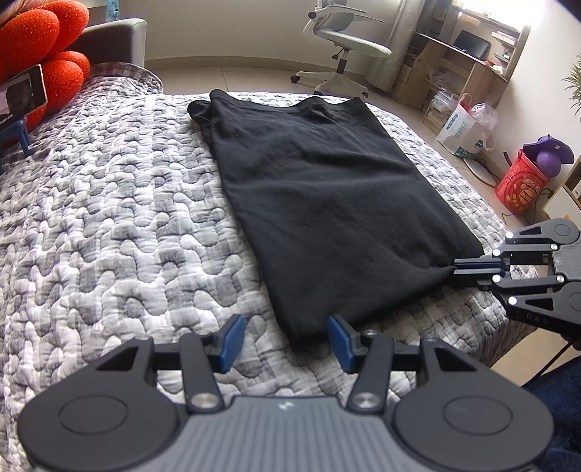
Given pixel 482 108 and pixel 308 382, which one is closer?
pixel 308 382

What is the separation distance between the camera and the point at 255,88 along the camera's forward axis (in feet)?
5.167

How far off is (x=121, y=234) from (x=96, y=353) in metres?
0.094

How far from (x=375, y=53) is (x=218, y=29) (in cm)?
116.7

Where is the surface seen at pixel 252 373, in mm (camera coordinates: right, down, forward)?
(-22, 80, 145)

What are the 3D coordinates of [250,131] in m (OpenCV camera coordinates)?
(-0.045, -0.120, 0.296)

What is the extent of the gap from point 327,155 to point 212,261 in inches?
6.94

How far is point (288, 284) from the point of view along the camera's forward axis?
0.580 ft

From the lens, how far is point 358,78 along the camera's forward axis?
218.8cm

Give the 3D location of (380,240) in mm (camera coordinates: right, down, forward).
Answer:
(77, 3, 227)

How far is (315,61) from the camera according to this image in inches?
79.09

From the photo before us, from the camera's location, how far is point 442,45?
65.75 inches

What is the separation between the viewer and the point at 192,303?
16.5 centimetres

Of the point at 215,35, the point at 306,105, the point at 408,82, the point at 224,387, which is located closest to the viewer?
the point at 224,387

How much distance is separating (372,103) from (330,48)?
2.171 feet

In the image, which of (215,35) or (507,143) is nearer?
(507,143)

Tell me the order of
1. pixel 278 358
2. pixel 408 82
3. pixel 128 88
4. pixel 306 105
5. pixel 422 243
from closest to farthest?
pixel 278 358
pixel 422 243
pixel 306 105
pixel 128 88
pixel 408 82

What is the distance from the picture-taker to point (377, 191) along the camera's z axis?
268 millimetres

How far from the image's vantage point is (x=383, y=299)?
18.6 centimetres

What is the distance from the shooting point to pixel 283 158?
27.9 centimetres

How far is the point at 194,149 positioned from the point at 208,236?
5.14 inches

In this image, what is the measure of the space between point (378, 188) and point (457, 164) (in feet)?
5.362

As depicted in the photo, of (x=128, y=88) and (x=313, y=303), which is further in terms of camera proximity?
(x=128, y=88)
